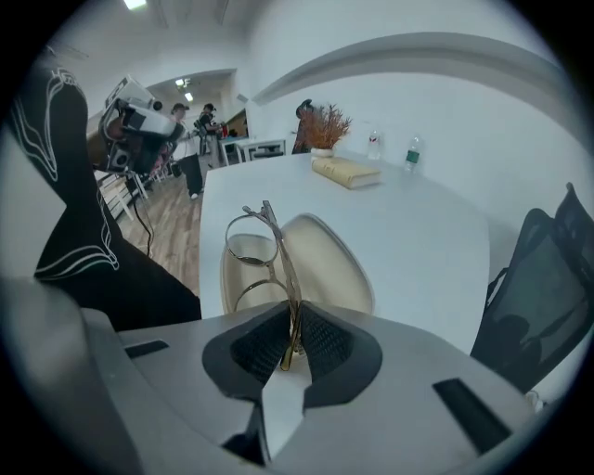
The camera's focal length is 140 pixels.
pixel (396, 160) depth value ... 69 centimetres.
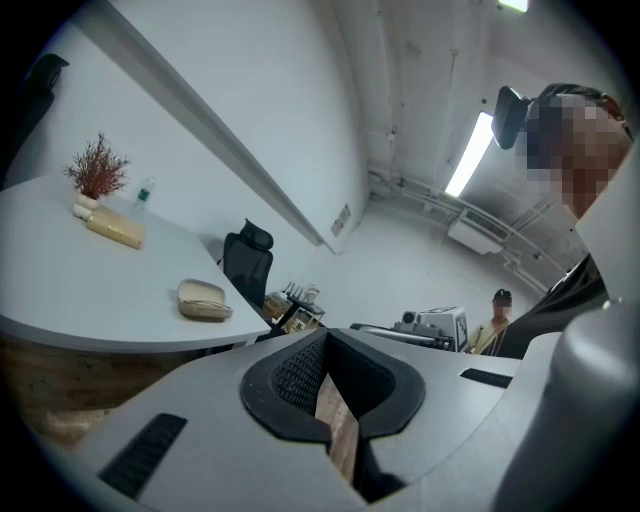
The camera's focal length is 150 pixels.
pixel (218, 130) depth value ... 73 centimetres.
